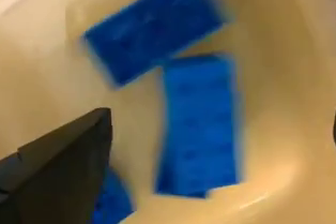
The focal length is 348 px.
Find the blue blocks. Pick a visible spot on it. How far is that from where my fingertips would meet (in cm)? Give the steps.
Where the fingertips would meet: pixel (223, 124), depth ≈ 11.0 cm
Blue blocks: pixel (198, 122), depth ≈ 16.3 cm
Ahead = object depth - fingertip depth = 16.3 - 11.0 = 5.3 cm
Right of the fingertips ≈ -0.7 cm
Down from the fingertips ≈ 0.8 cm
Distance = √(ahead² + right² + down²) = √(5.3² + (-0.7)² + 0.8²) = 5.4 cm
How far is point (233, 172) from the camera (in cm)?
17.1
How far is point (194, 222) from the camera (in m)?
0.226
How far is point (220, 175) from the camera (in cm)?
17.1
